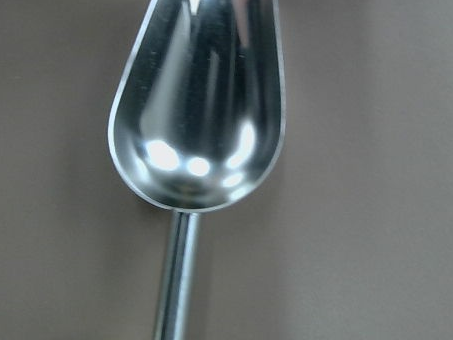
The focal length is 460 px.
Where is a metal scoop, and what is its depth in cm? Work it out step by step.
Position in the image: (197, 118)
Edge pixels: (116, 169), (271, 169)
Apparent size = 271 - 116 = 155 px
True size ≈ 8.9 cm
Distance from the camera = focal length · true size / apparent size = 460 · 8.9 / 155 = 26.4 cm
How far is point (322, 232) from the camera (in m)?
0.286
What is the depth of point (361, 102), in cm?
28.5
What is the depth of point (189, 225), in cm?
28.7
